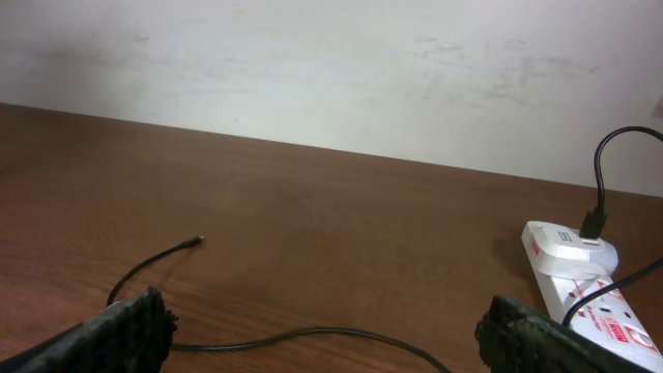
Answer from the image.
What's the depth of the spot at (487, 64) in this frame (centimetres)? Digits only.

51.6

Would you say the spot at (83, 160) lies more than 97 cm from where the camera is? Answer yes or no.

no

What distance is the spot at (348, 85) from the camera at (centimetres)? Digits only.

58.0

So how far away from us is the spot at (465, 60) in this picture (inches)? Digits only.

20.5

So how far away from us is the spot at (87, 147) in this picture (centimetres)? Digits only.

59.6

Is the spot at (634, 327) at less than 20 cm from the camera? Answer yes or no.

no

